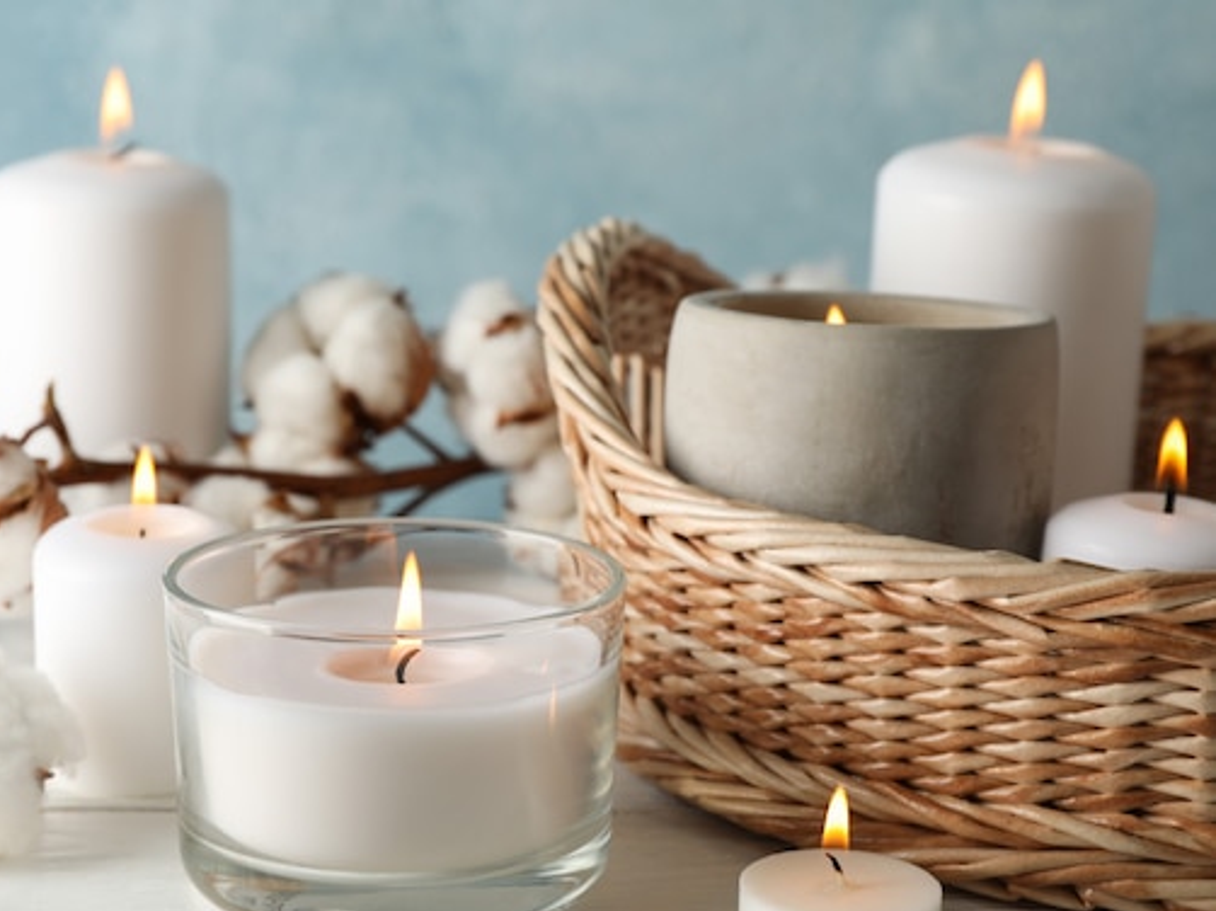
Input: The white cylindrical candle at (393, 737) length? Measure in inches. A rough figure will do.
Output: 3 inches.
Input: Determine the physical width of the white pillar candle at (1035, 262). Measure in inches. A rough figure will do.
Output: 3 inches.
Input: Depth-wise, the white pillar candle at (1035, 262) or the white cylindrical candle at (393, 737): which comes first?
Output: The white cylindrical candle.
